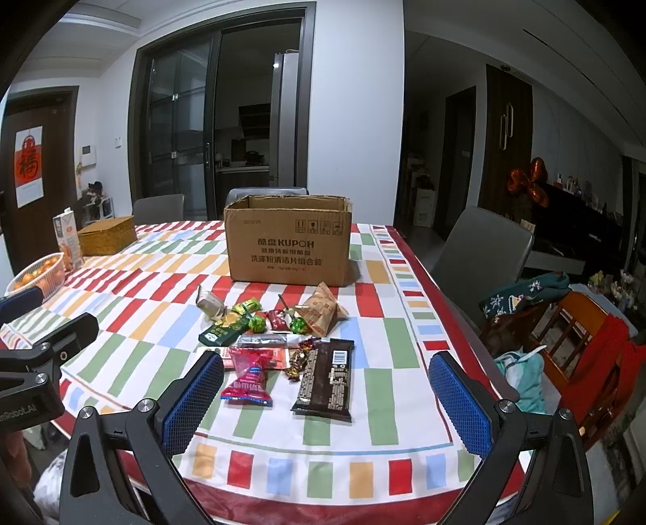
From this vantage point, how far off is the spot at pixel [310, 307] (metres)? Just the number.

0.350

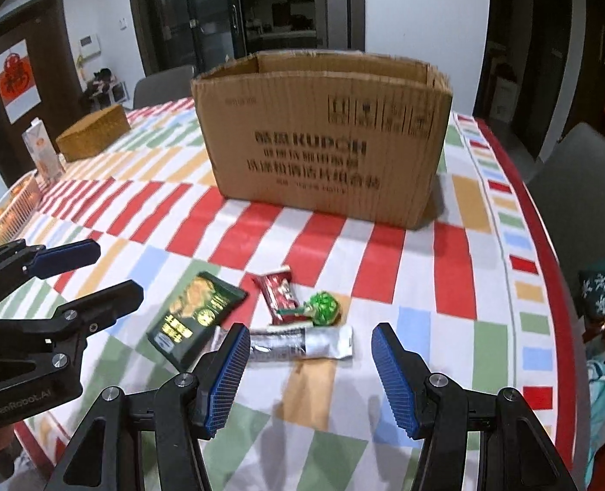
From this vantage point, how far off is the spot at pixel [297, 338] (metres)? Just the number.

0.178

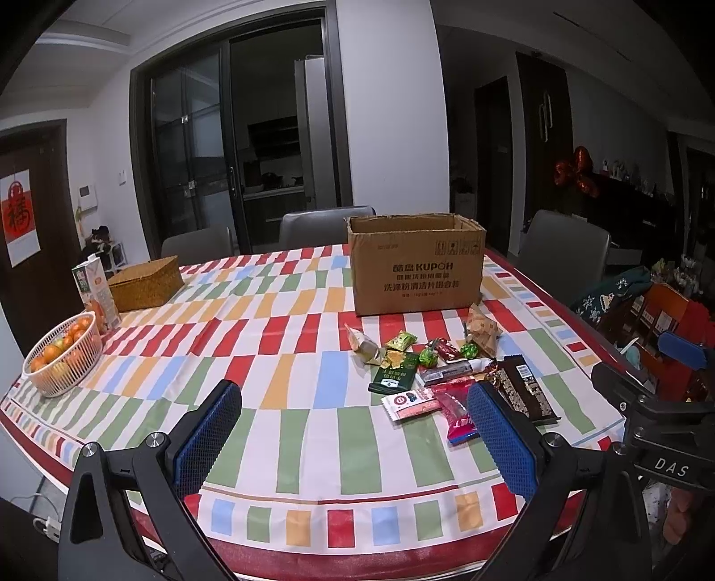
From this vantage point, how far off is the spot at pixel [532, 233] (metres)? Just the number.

0.856

